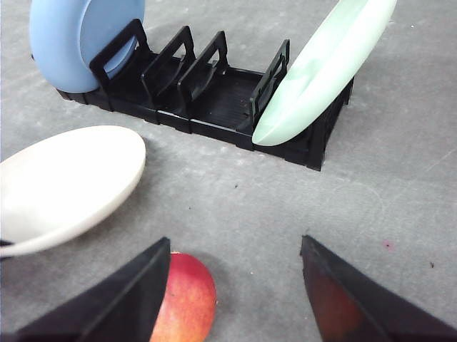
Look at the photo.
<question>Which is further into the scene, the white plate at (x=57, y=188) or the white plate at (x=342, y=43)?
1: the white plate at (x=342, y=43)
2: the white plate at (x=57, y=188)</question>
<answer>2</answer>
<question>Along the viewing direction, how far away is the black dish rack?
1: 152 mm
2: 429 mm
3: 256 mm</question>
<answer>2</answer>
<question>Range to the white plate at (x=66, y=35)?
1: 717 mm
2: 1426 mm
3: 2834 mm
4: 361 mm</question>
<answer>4</answer>
